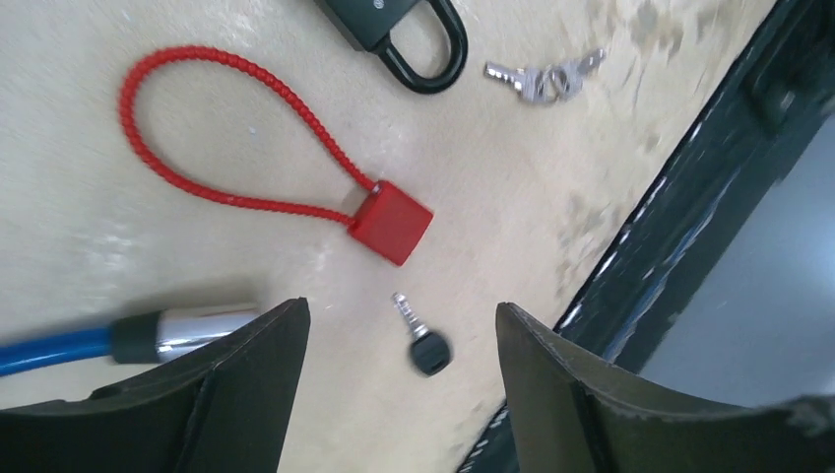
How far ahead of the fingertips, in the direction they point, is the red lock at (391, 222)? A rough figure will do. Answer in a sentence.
I'd say 6 centimeters.
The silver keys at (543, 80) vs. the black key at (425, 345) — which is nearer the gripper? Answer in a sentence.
The answer is the black key.
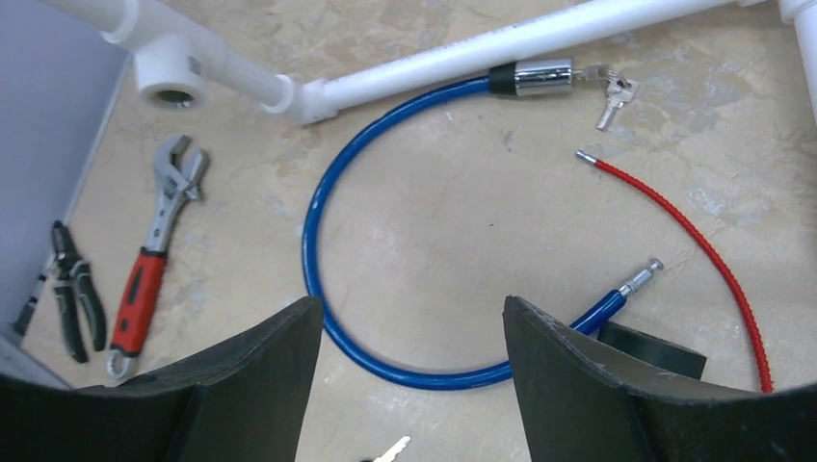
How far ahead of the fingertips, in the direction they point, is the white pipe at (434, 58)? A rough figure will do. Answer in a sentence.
I'd say 24 centimeters.
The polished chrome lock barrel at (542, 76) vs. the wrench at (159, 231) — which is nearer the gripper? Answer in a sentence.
The answer is the polished chrome lock barrel.
